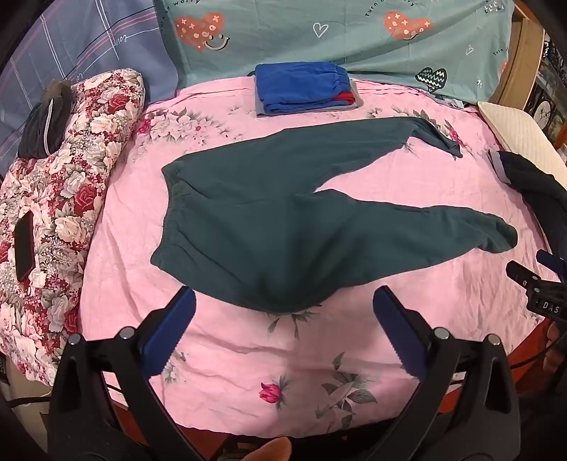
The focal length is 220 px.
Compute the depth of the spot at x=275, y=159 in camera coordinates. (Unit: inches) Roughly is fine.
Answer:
15
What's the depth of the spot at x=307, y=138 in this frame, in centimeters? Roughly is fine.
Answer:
41
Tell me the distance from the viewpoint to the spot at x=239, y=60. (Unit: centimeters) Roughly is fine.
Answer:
50
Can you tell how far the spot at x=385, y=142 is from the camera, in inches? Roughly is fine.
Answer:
16
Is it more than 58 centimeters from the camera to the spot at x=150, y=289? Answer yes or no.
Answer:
No
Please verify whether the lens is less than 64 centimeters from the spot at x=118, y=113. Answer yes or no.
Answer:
Yes
